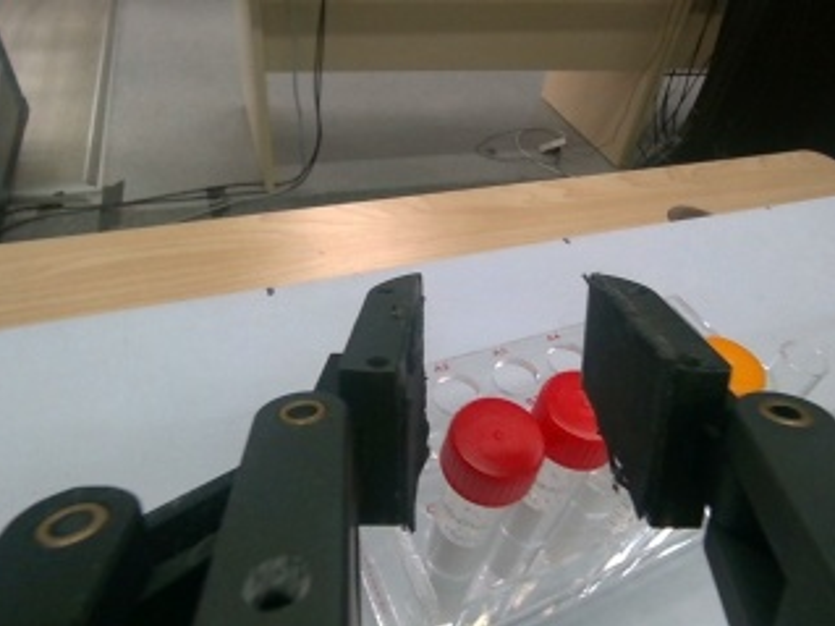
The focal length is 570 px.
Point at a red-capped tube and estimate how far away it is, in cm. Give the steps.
Position in the image: (493, 454)
Edges: (470, 502), (514, 401)
Apparent span = √((514 − 470)² + (502 − 401)²) = 110 px
True span ≈ 2.3 cm
Distance = focal length × true span / apparent span = 570 × 2.3 / 110 = 11.9 cm
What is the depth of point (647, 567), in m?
0.23
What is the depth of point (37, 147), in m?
1.61
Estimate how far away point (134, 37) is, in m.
2.26
